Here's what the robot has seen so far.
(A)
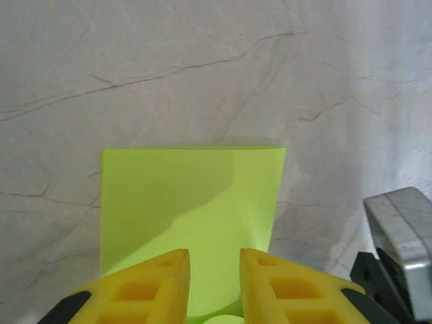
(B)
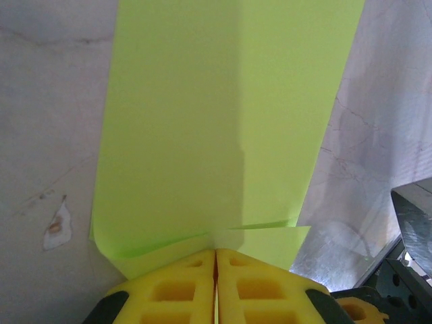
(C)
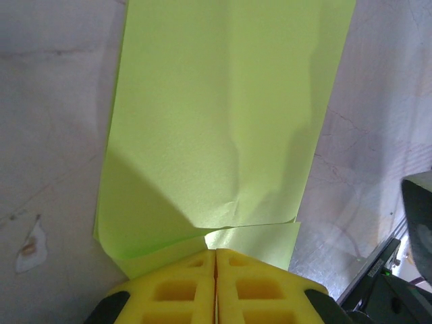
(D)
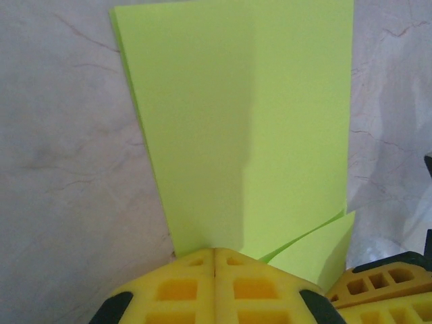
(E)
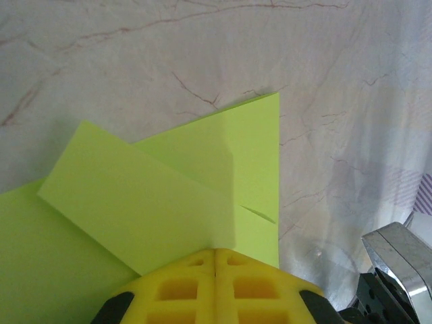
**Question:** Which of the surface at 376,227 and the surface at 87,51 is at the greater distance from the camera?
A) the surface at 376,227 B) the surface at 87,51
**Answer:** A) the surface at 376,227

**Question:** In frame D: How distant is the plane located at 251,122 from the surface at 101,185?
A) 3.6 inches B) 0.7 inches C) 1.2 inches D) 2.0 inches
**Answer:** D) 2.0 inches

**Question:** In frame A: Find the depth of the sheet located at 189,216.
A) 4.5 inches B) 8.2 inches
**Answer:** A) 4.5 inches

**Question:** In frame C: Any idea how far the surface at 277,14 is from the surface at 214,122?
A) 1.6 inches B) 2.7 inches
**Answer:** A) 1.6 inches

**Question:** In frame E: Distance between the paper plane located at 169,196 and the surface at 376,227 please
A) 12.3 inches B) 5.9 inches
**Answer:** A) 12.3 inches

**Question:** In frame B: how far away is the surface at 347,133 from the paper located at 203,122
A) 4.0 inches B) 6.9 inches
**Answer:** A) 4.0 inches

